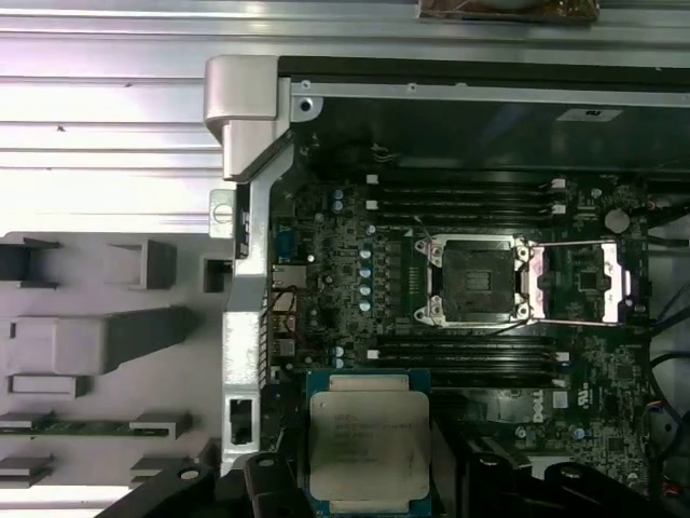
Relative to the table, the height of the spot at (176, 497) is 26 cm.
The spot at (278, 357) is 3 cm above the table.
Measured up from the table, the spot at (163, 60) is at 0 cm.
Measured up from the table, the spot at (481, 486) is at 25 cm.
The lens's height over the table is 36 cm.
